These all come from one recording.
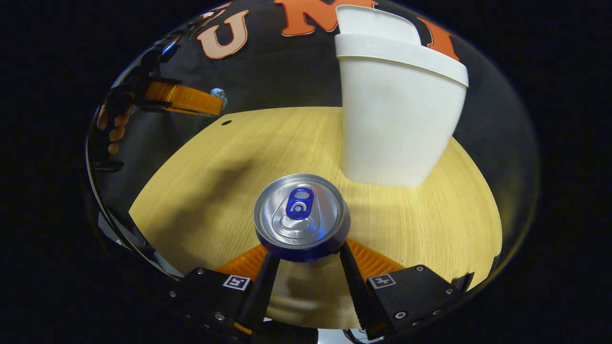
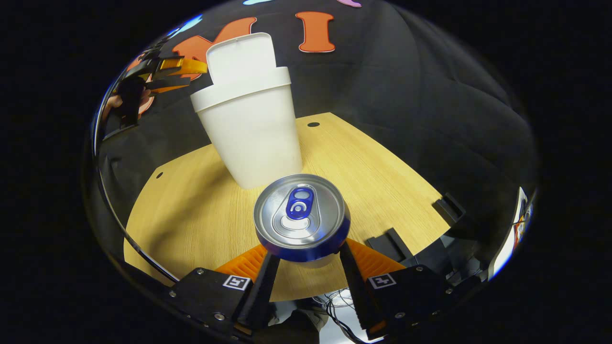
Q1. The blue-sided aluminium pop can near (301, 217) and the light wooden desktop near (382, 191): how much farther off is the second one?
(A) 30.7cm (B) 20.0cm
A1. (B) 20.0cm

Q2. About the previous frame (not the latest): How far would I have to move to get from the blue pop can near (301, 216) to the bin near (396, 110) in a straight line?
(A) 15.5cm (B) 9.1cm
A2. (A) 15.5cm

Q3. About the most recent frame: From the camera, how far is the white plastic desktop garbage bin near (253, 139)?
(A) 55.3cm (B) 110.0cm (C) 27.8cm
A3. (C) 27.8cm

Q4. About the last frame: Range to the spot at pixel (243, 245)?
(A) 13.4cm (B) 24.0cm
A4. (B) 24.0cm

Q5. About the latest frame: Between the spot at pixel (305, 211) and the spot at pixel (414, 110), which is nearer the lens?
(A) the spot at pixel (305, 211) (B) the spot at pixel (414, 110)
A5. (A) the spot at pixel (305, 211)

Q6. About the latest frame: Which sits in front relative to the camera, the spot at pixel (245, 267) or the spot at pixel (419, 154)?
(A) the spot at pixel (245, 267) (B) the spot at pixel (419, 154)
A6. (A) the spot at pixel (245, 267)

